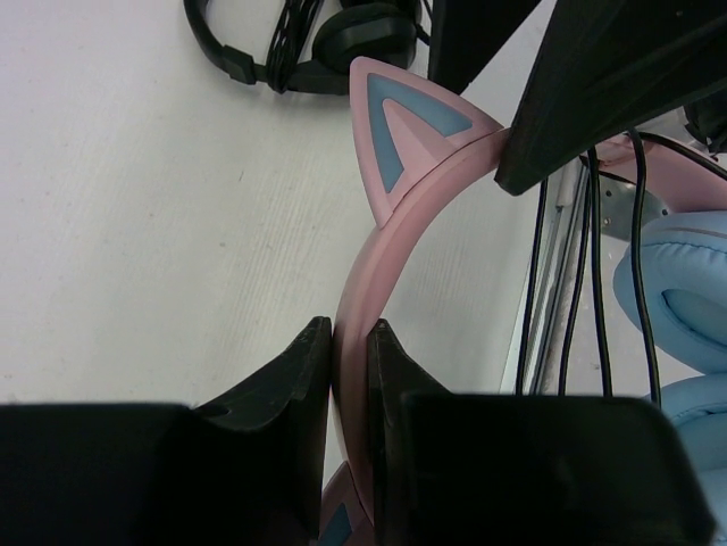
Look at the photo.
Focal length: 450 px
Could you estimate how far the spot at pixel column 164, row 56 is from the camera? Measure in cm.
About 39.1 cm.
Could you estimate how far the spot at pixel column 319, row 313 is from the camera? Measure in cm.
About 37.9 cm.
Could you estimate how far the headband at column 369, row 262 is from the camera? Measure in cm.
About 13.0 cm.
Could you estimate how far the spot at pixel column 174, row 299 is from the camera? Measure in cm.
About 36.5 cm.
